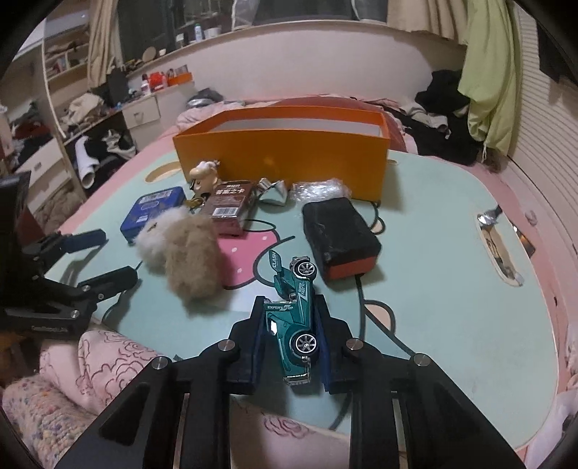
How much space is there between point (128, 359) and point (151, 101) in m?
1.529

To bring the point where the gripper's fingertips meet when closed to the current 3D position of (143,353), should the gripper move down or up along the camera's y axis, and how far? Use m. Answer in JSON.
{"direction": "down", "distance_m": 0.020}

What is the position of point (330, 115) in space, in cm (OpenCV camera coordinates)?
(5.7, -17.8, 26.4)

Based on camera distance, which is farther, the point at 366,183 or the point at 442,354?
the point at 366,183

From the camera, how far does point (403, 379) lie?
5.9 centimetres

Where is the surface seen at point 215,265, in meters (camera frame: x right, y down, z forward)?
(-0.045, 0.012, 0.132)

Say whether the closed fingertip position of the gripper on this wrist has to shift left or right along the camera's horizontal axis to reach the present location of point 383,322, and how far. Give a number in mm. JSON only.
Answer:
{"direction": "right", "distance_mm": 57}

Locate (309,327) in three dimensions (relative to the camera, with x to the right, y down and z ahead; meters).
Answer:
(0.009, 0.036, 0.093)

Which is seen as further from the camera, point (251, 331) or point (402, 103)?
point (402, 103)

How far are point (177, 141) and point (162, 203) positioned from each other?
89 mm

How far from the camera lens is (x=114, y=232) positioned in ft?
0.676

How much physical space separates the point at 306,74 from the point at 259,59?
317 millimetres

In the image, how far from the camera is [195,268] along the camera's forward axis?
122mm

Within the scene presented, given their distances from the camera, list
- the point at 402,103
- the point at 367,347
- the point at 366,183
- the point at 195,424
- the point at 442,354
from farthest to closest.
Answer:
the point at 402,103 > the point at 366,183 > the point at 442,354 > the point at 367,347 > the point at 195,424

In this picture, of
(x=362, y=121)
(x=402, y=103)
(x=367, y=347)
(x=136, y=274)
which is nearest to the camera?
(x=367, y=347)

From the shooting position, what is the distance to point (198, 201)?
0.221 metres

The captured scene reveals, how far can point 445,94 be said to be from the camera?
2.365 ft

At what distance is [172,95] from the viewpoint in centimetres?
106.9

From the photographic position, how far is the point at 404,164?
0.270m

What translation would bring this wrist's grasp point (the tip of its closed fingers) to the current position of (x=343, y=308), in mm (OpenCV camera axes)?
(32, 3, 2)

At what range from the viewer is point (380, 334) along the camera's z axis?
0.116 m

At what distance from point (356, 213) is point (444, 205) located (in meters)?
0.138

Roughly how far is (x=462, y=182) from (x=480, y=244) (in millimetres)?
137

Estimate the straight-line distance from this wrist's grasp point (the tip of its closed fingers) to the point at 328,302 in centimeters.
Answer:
2.5

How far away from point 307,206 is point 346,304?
7.5 cm

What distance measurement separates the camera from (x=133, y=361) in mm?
79
